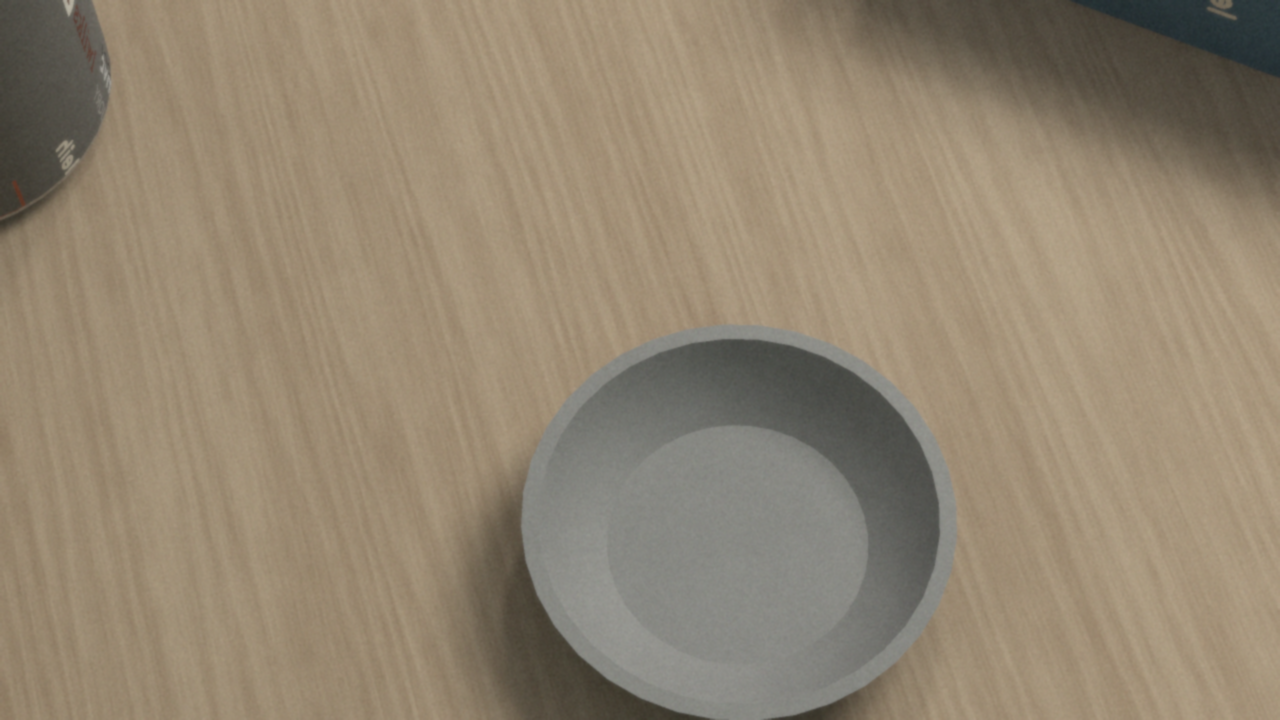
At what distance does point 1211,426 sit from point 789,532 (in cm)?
8.2

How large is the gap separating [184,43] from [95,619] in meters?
0.126

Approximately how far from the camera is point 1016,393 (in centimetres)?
48.8

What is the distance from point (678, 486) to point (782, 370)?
0.094 ft

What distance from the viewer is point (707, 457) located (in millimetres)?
478

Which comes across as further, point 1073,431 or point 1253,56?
point 1253,56

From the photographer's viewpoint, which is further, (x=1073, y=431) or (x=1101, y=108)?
(x=1101, y=108)

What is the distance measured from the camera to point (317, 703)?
1.512 feet

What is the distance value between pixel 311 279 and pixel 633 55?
0.264 ft

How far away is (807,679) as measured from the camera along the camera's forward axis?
452mm

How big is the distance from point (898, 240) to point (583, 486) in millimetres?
83

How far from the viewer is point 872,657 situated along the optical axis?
1.468ft

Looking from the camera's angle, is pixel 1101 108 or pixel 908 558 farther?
pixel 1101 108

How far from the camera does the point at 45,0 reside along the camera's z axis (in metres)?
0.472

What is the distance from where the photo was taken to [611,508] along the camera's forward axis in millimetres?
474

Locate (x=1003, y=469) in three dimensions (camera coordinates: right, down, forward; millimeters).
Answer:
(67, 20, 481)

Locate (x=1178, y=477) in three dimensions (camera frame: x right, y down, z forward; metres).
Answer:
(0.099, 0.022, 0.480)

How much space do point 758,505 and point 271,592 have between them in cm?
8.9

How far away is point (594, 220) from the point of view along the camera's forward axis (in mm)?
507

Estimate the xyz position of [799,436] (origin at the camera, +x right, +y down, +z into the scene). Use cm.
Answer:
(2.9, 1.4, 48.0)

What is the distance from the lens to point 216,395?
490mm
